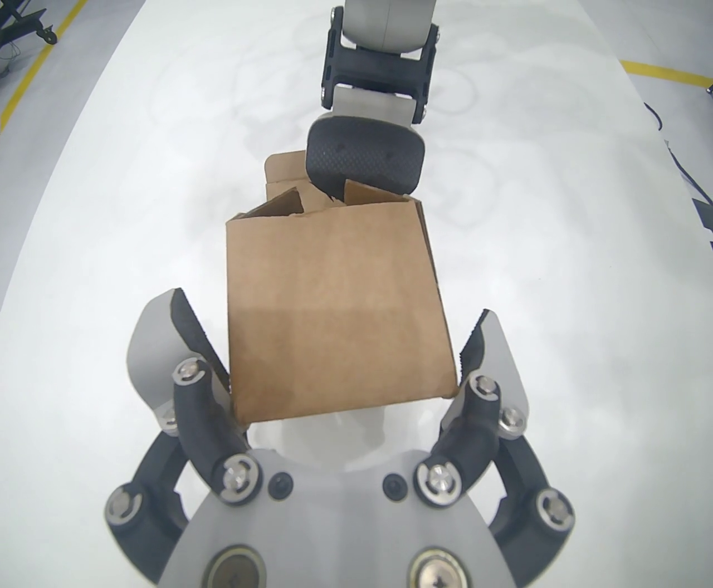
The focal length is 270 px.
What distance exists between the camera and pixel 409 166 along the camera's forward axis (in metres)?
0.131

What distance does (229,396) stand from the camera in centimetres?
8.4

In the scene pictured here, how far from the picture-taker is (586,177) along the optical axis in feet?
0.711

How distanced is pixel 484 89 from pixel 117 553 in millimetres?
458

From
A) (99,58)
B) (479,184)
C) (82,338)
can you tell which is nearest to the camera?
(82,338)

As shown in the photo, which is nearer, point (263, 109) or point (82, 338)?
point (82, 338)

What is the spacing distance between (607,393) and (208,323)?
10.68 inches

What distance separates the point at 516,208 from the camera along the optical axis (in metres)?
0.207

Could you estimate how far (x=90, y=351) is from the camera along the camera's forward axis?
17.4 centimetres

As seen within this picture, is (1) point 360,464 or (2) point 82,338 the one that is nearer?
(1) point 360,464

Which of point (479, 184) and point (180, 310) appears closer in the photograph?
point (180, 310)

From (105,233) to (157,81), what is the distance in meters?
0.177

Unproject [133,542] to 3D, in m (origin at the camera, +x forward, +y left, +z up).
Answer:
(0.054, 0.047, -0.055)

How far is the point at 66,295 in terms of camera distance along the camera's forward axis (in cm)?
18.6

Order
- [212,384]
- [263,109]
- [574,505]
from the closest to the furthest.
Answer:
[212,384] → [574,505] → [263,109]

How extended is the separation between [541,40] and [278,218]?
40.4cm

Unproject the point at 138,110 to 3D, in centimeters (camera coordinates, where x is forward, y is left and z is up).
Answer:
(24.1, 19.5, 18.1)

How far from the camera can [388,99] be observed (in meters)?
0.120

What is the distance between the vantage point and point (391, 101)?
12.0 centimetres

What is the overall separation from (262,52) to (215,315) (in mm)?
280

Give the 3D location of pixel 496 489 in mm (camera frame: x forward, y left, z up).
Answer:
(148, -91, -111)

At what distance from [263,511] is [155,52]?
42.3 centimetres

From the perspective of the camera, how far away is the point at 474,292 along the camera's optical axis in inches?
7.33
